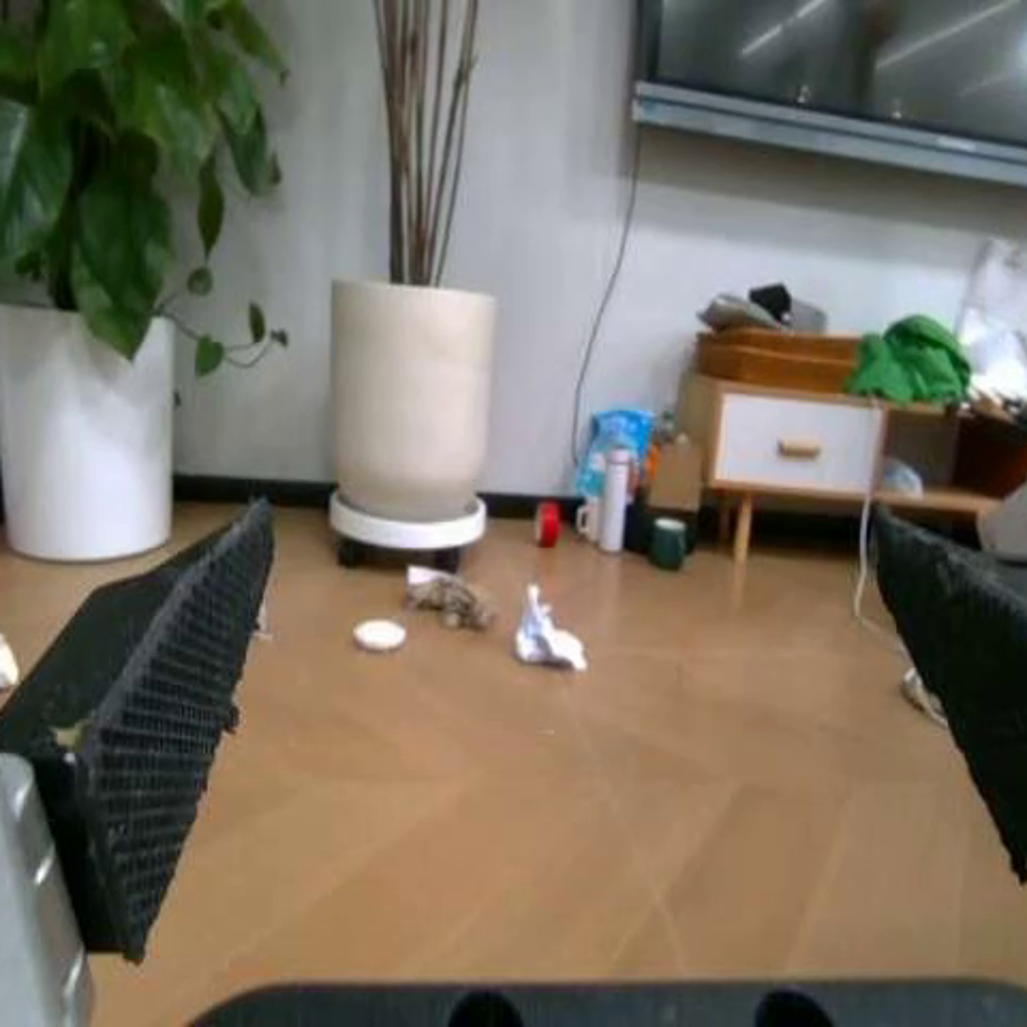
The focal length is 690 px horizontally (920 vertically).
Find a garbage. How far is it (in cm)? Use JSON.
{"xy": [433, 589], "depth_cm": 143.3}
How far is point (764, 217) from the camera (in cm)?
206.7
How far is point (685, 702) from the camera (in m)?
1.172
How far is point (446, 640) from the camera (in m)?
1.311
